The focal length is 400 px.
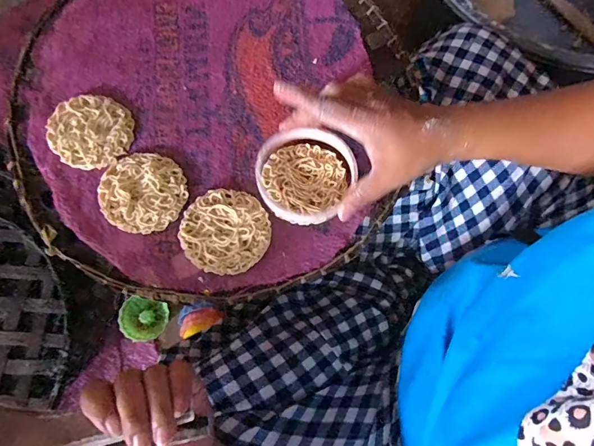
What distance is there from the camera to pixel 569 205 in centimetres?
40.0

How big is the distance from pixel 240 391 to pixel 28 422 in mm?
154

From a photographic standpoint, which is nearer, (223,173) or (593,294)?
(593,294)

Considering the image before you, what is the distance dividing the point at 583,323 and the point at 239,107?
322mm

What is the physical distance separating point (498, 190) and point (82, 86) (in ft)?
1.40

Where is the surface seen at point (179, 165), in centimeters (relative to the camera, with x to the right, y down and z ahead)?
(-11.0, -5.3, 37.1)

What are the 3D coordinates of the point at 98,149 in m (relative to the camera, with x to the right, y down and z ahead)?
(-0.183, -0.068, 0.366)

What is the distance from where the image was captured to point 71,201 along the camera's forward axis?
357mm

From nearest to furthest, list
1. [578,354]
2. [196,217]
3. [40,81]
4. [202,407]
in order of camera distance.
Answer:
[578,354] → [202,407] → [196,217] → [40,81]

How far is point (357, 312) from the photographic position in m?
0.42

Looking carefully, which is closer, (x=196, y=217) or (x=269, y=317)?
(x=196, y=217)

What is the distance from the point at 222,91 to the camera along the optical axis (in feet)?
1.30

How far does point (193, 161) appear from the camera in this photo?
0.37 m

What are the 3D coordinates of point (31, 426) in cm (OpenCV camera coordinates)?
(-16.6, 12.7, 24.8)

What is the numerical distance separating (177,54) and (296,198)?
19.9cm

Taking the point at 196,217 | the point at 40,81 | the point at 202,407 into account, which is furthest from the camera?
the point at 40,81

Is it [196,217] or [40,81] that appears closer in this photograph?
[196,217]

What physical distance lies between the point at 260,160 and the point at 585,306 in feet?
0.83

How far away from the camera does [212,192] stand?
0.36 meters

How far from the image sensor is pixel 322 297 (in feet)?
1.41

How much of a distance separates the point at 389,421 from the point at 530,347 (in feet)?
0.56

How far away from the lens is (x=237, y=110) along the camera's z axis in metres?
0.39

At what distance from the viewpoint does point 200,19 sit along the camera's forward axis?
414 millimetres
